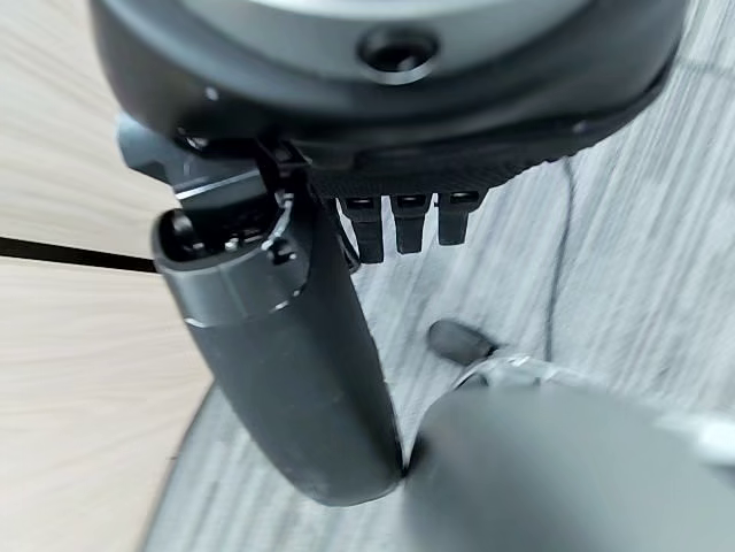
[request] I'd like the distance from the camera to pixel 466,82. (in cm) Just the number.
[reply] 4.6
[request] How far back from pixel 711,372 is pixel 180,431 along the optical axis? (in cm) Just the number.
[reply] 15.3
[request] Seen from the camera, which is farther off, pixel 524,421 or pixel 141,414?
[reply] pixel 141,414
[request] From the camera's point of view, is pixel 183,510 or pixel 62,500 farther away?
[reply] pixel 183,510
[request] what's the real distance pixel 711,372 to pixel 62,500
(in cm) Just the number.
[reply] 98.8
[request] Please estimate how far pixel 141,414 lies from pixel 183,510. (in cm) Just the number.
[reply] 20.5
